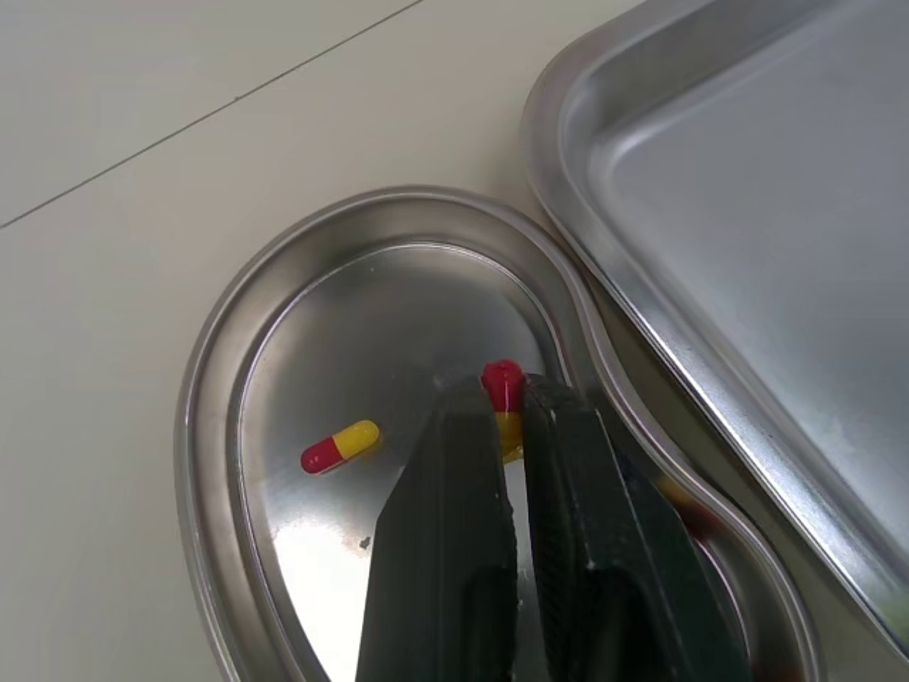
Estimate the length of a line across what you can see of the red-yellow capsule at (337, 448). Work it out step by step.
True size ≈ 2.3 cm
Edges: (301, 467), (378, 428)
Size in the image = √((378 - 301)² + (467 - 428)²) = 86 px
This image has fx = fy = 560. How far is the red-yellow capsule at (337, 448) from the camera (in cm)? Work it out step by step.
Depth = focal length · true size / size in the image = 560 · 2.3 / 86 = 15.0 cm
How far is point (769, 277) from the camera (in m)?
0.169
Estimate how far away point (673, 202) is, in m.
0.179
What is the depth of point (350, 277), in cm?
17.1
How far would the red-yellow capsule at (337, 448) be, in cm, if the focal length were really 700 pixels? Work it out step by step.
Depth = focal length · true size / size in the image = 700 · 2.3 / 86 = 18.7 cm
